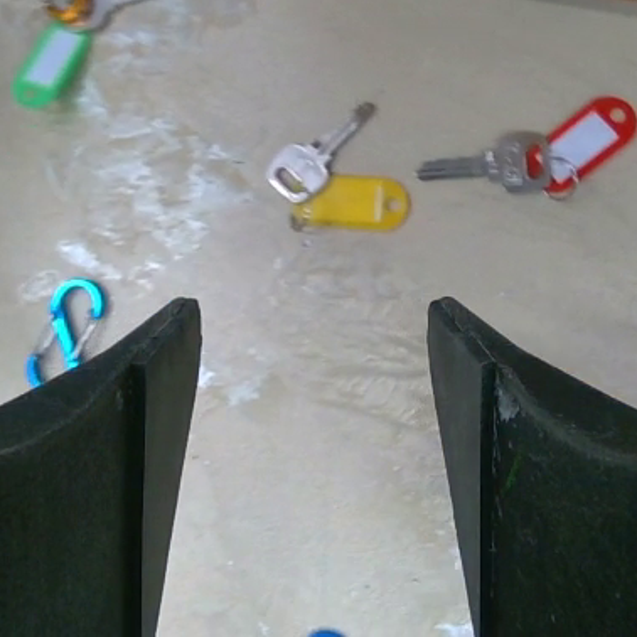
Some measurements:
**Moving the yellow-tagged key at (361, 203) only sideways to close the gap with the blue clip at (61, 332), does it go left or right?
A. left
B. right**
A

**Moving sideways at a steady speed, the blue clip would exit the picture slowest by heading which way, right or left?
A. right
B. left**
A

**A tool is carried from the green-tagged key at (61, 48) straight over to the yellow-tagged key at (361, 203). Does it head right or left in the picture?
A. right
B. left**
A

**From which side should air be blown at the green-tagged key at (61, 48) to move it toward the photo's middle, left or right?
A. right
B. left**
B

